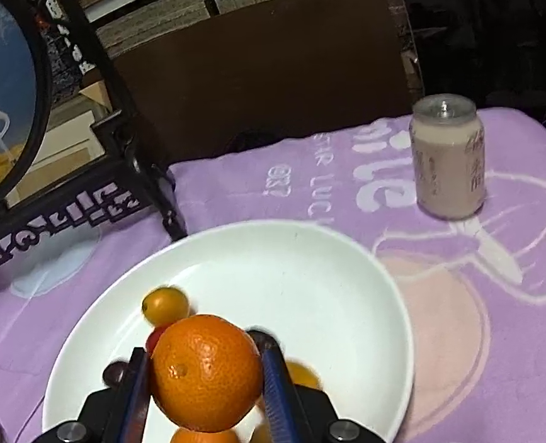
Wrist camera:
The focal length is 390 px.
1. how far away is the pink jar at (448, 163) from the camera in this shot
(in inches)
11.0 in
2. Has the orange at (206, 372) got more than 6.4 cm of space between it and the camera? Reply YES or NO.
YES
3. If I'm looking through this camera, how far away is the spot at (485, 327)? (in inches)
8.7 in
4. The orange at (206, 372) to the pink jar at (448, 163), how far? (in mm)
251 mm
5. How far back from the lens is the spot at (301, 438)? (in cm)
7.3 cm
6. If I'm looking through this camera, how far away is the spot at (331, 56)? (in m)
0.927 m
